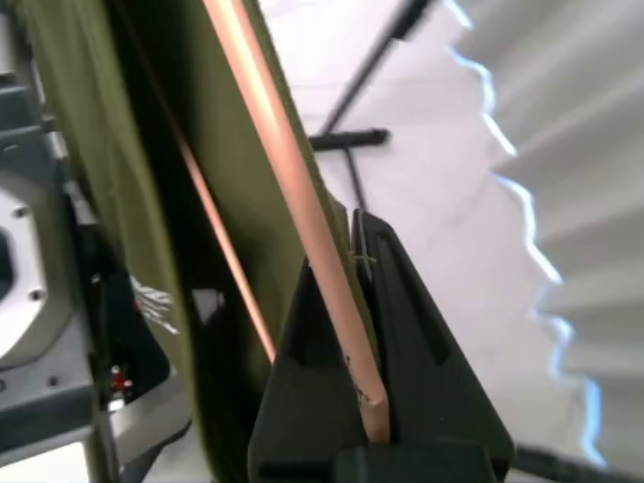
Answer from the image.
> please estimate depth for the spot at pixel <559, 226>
1.23 meters
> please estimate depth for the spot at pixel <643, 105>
0.98 meters
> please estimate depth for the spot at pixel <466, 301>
1.22 meters
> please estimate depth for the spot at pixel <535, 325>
1.26 meters
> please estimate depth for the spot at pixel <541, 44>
1.21 meters
